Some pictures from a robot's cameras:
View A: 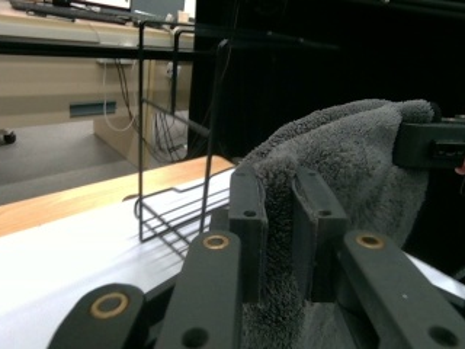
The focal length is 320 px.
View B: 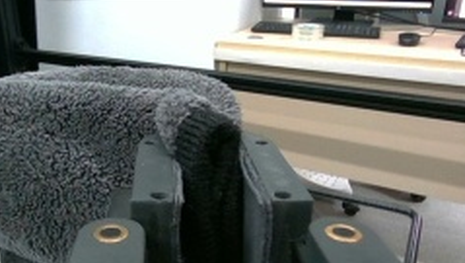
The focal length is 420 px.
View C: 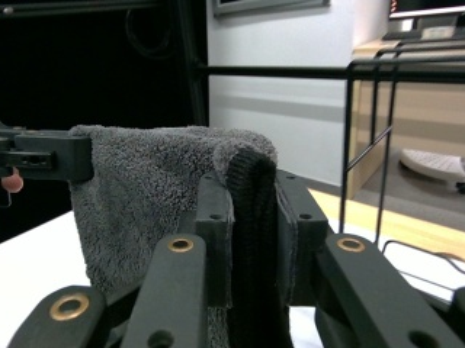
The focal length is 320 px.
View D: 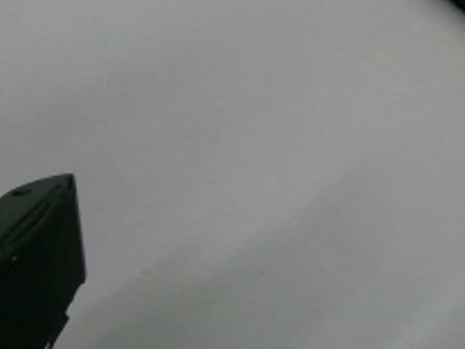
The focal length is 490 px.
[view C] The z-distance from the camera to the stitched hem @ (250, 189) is 3.6 in.
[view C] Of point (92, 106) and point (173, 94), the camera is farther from point (173, 94).
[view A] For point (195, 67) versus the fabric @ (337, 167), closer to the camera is the fabric @ (337, 167).
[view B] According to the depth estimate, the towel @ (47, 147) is 4.6 in from the camera.
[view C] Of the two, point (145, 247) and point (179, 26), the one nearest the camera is point (145, 247).
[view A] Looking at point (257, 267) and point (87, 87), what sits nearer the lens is point (257, 267).
